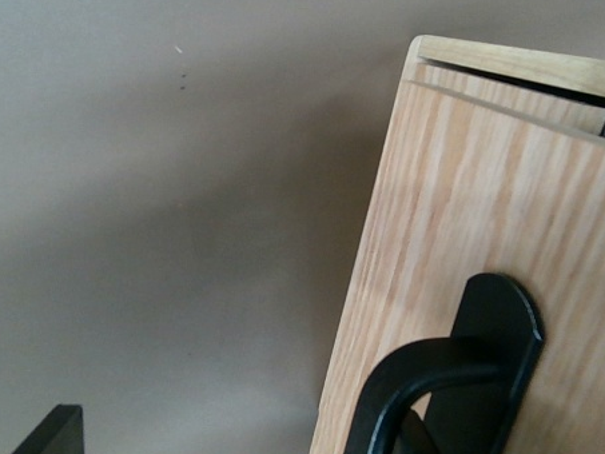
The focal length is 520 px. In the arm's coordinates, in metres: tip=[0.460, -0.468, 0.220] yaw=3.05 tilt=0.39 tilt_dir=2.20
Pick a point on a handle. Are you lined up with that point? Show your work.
Handle: at (399, 391)
Spot straight below the gripper: (166, 170)
Offset right in the picture ≈ 0.041 m
Offset up in the picture ≈ 0.016 m, ignoring height (the point only appears below the landing spot because of the viewpoint)
Picture right, in the arm's axes = (cos(yaw), sin(yaw)) = (cos(3.05), sin(3.05)) = (-0.996, 0.091)
Picture up, in the arm's axes = (-sin(yaw), cos(yaw)) = (-0.091, -0.996)
Move = offset right · picture right + offset up · picture up = 0.041 · (-0.996, 0.091) + 0.016 · (-0.091, -0.996) = (-0.042, -0.012) m
Target = tip + move = (0.460, -0.468) + (-0.042, -0.012) = (0.418, -0.480) m
Length of the move = √((-0.042)² + (-0.012)²) = 0.044 m
Lined up (within 0.02 m)? 0.044 ≥ 0.02, so no
